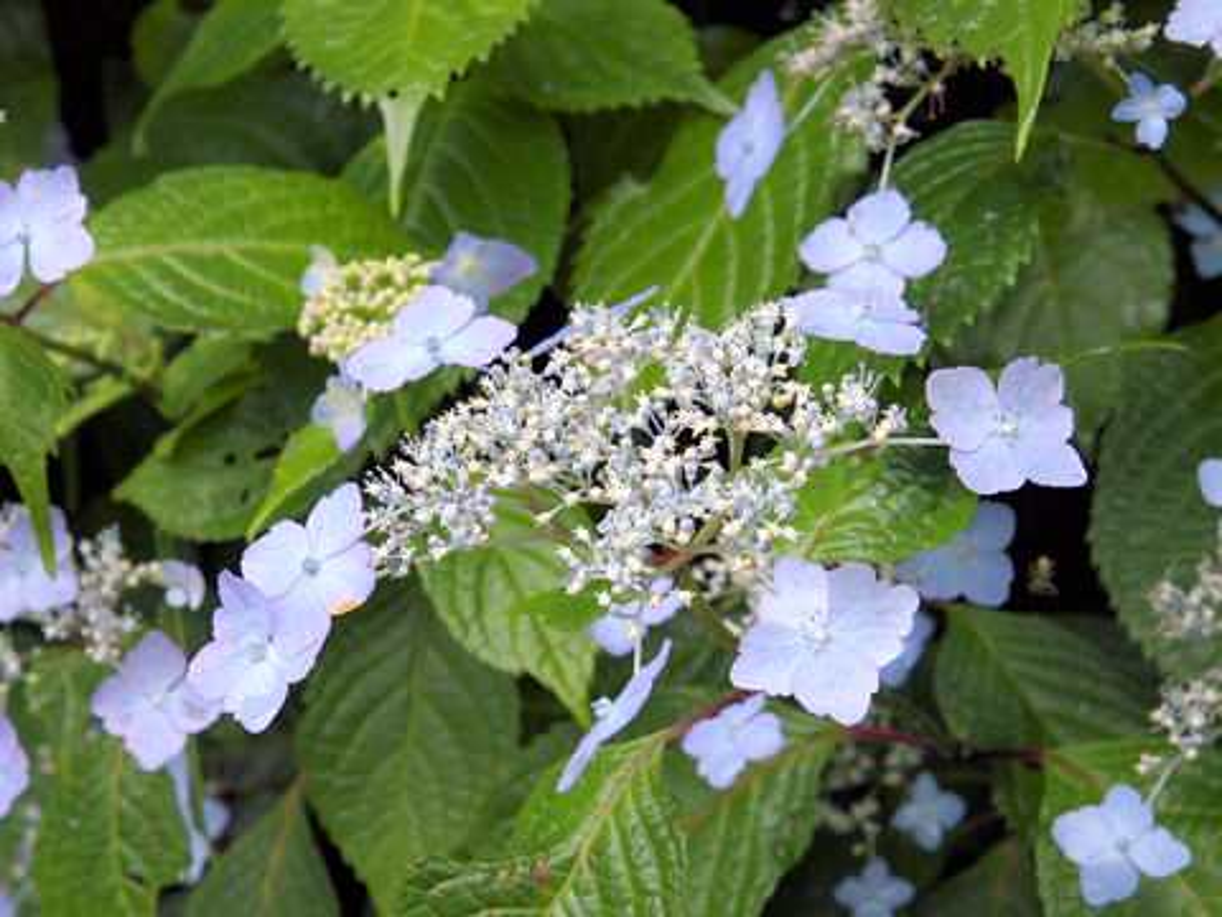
object length the white flower bud cluster seen at 627,447 = 7.3 centimetres
required jaw opening for the pale blue sterile floret seen at 823,638 = 2.7 centimetres
range to the pale blue sterile floret seen at 823,638 = 27.9 centimetres
